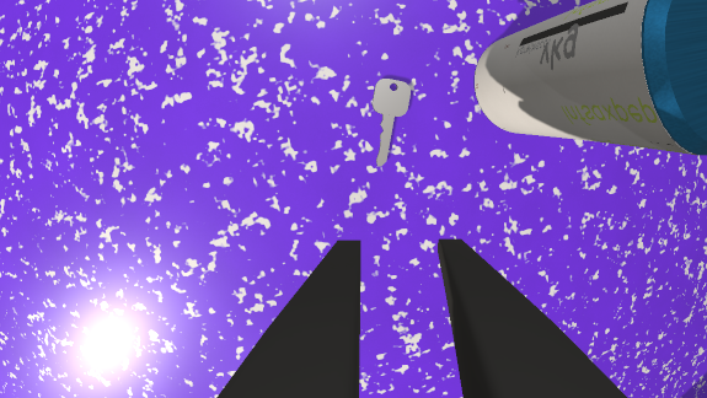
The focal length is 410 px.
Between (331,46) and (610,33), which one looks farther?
(331,46)

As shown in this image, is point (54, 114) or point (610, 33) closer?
point (610, 33)

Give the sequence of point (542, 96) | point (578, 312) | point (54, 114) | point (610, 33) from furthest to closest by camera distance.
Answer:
point (578, 312)
point (54, 114)
point (542, 96)
point (610, 33)

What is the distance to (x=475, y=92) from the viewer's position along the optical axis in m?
0.202

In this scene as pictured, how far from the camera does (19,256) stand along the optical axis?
0.674 ft

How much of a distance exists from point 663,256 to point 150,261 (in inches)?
13.44

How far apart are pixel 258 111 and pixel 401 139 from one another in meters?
0.075

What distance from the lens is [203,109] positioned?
19.9 cm

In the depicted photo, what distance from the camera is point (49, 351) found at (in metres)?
0.219

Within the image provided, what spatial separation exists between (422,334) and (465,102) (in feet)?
0.444

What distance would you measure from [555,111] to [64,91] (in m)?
0.248

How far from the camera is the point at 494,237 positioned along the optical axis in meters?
0.223

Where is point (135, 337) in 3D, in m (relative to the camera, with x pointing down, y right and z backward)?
(0.086, -0.136, -0.220)

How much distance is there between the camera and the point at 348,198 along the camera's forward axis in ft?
0.697

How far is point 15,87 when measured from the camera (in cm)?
18.6

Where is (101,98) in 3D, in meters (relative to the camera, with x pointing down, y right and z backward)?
(-0.055, -0.140, -0.193)

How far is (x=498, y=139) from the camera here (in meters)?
0.212
